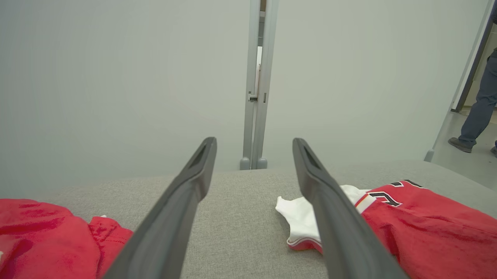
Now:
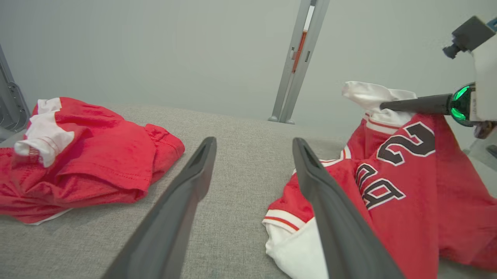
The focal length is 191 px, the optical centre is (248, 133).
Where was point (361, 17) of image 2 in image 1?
[303, 56]
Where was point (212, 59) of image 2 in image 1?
[172, 114]
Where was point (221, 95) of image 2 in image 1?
[187, 147]
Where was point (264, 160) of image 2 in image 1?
[230, 227]
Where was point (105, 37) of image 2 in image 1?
[55, 111]
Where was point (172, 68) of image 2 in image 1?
[132, 129]
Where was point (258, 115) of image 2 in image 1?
[229, 159]
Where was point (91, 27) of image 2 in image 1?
[38, 103]
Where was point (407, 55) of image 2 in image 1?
[352, 81]
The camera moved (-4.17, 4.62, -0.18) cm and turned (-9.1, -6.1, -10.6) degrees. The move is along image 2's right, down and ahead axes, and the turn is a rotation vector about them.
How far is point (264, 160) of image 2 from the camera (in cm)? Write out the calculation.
In image 1: (230, 227)
Lens distortion: small
With the camera's turn undone = (230, 227) rotated by (9.1, 6.1, 10.6) degrees = (238, 189)
Disparity in y = 189 - 160 = 29 px
Pixels from centre = 189 - 133 = 56 px
Depth = (focal length · move down - pixels from centre · move ahead) / disparity = (191 · 4.62 - 56 · (-0.18)) / 29 = (882.42 - (-10.08)) / 29 = 892.5 / 29 = 30.8 cm
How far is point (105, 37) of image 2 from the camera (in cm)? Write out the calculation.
In image 1: (55, 111)
Lens distortion: too large to triangulate
Depth by eye ≈ 59.6 cm
